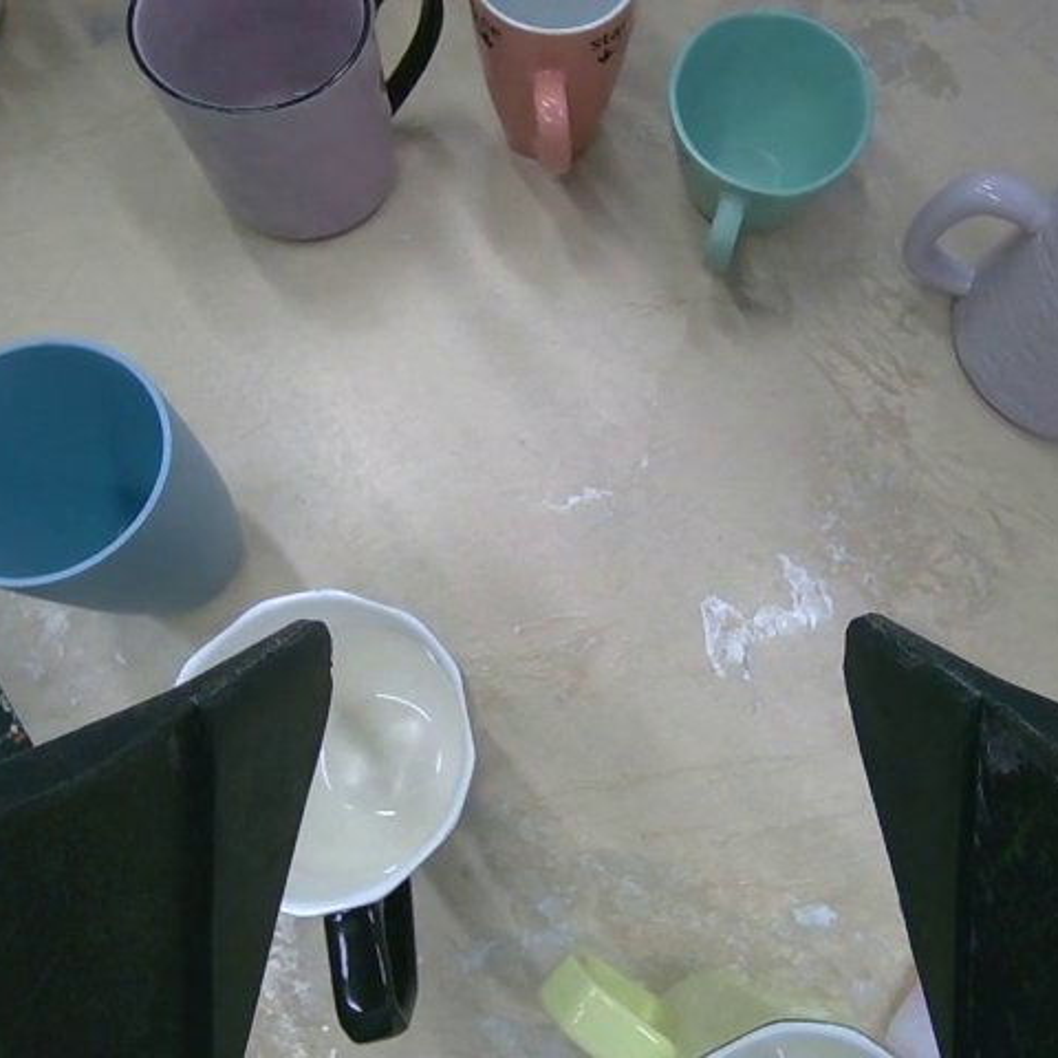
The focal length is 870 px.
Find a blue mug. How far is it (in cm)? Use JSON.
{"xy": [56, 483], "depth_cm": 30.4}
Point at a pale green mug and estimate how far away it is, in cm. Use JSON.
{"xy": [770, 89], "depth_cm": 39.2}
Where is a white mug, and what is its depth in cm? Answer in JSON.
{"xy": [393, 772], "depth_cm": 33.2}
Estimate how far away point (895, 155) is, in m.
0.429
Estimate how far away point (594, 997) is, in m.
0.227
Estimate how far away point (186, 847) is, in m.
0.097
